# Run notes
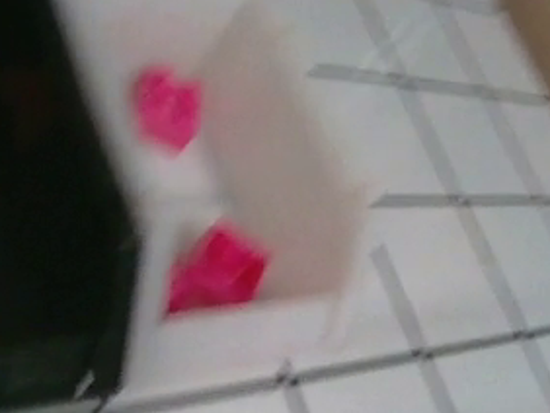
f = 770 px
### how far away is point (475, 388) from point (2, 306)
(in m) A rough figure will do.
About 0.27 m

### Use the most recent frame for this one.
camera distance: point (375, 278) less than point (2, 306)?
Nope

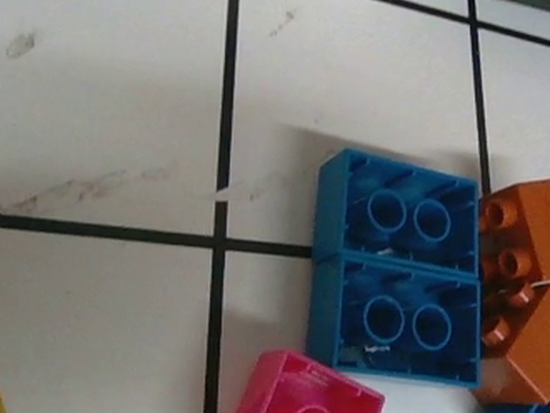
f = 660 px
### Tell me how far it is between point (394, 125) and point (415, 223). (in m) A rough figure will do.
About 0.05 m

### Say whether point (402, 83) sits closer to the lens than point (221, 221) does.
Nope

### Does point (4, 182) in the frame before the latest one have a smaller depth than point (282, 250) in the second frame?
Nope

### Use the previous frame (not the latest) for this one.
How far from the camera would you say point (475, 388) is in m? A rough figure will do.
About 0.44 m

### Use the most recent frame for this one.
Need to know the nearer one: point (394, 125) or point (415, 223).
Point (415, 223)

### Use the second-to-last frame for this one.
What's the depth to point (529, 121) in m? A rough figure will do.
About 0.66 m

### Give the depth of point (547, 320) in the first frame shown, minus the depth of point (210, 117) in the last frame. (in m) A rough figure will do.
0.31 m

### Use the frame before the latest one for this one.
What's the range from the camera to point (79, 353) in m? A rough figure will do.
About 0.26 m

